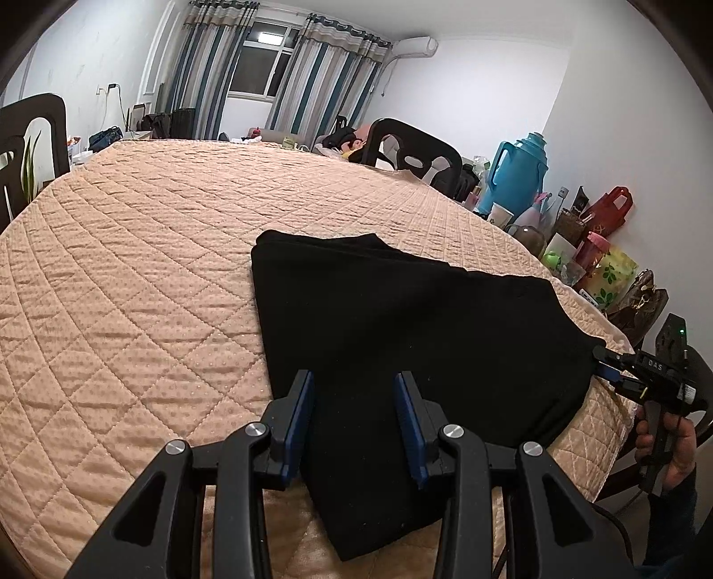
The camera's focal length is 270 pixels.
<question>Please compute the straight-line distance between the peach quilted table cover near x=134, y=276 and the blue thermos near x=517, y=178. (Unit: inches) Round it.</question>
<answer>36</answer>
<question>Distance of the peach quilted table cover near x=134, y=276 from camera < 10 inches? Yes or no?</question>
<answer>Yes.</answer>
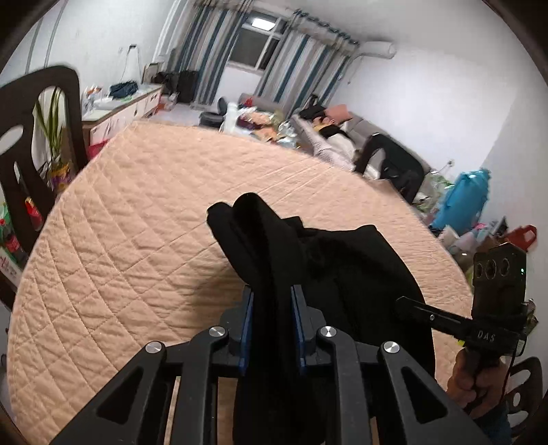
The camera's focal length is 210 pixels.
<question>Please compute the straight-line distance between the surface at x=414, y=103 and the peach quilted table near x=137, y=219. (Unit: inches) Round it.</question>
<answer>127</answer>
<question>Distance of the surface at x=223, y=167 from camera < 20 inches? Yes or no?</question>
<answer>Yes.</answer>
